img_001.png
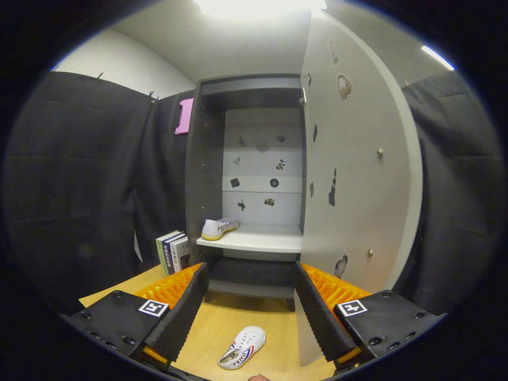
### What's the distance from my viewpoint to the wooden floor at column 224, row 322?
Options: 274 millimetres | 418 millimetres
418 millimetres

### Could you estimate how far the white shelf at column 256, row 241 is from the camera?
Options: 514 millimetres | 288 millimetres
514 millimetres

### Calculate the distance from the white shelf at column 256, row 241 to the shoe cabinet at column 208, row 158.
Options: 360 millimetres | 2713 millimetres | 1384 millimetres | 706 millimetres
360 millimetres

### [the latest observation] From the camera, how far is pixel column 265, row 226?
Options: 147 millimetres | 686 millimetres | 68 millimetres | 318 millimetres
686 millimetres

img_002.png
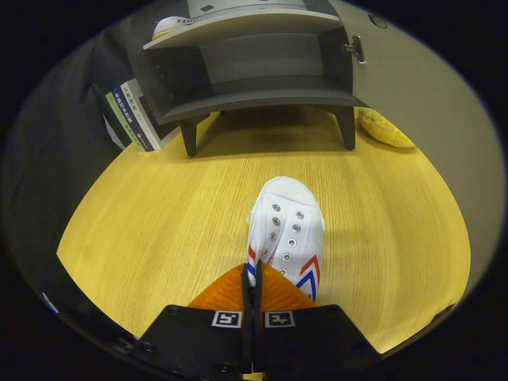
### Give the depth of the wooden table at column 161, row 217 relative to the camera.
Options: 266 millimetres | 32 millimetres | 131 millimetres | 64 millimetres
266 millimetres

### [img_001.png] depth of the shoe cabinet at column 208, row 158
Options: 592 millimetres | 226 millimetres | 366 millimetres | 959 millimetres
592 millimetres

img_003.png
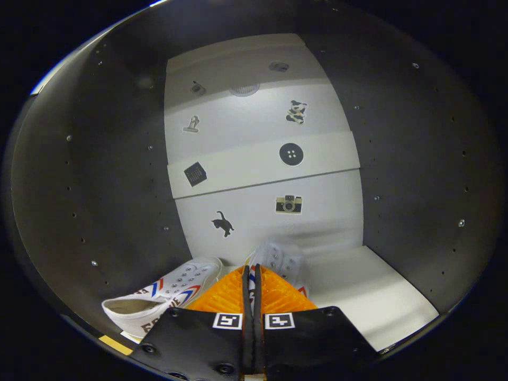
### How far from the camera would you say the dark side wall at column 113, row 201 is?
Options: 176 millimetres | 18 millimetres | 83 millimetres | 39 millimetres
176 millimetres

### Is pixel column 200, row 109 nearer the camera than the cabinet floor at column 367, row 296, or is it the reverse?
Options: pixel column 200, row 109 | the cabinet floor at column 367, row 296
the cabinet floor at column 367, row 296

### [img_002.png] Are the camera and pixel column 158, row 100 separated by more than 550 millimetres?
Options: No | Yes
No

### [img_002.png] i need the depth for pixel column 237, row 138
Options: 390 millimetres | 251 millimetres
390 millimetres

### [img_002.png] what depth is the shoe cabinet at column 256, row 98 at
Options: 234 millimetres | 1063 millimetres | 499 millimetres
234 millimetres

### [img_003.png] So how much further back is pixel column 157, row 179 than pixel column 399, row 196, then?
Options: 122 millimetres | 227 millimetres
122 millimetres

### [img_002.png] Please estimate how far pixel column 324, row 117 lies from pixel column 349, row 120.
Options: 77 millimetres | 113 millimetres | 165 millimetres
165 millimetres

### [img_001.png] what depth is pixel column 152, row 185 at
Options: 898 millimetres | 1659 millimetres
898 millimetres

